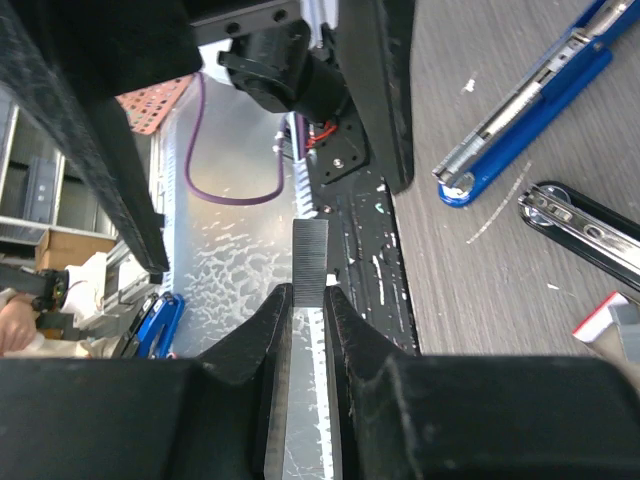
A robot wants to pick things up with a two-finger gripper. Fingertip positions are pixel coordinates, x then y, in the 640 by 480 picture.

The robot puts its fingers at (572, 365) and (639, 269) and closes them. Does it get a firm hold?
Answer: No

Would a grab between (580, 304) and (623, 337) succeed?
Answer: Yes

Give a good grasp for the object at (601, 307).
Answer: [[577, 300], [630, 337]]

